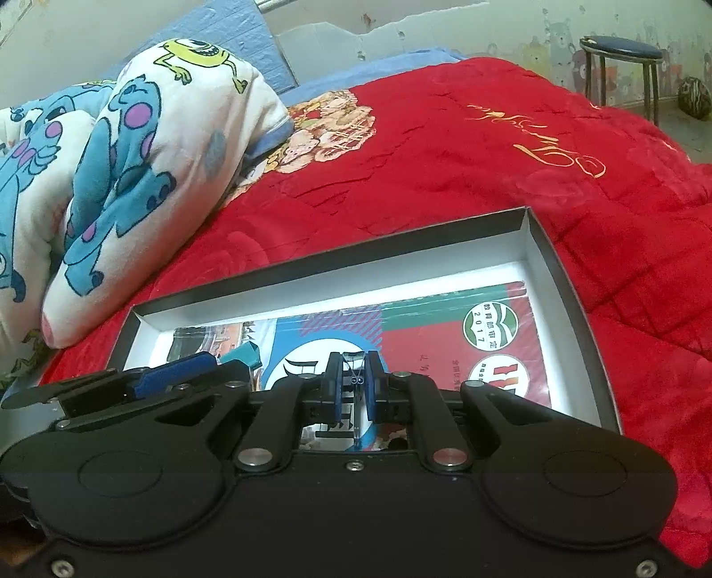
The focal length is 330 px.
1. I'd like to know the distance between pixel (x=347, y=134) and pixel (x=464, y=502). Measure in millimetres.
I'd say 426 millimetres.
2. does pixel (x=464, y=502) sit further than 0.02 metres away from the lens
Yes.
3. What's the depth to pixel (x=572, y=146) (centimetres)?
Around 23.8 centimetres.
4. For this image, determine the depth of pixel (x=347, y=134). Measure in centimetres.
That's 40.3 centimetres.
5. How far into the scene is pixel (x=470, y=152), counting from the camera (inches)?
The depth is 10.8 inches.
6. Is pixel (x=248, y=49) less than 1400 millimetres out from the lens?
Yes.
